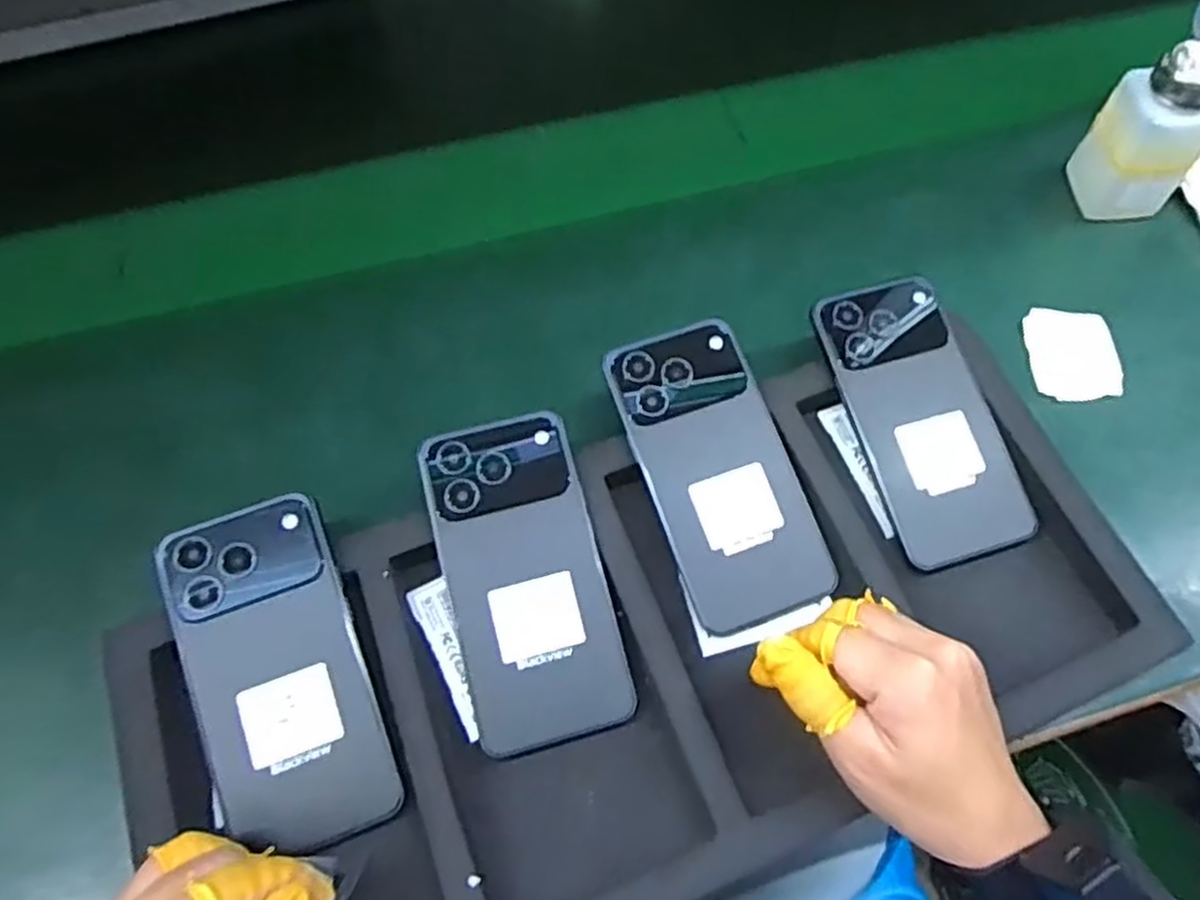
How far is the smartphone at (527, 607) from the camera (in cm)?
38.2
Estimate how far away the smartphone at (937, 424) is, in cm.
42.6
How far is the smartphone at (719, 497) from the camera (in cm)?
40.8
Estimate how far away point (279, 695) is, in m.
0.359
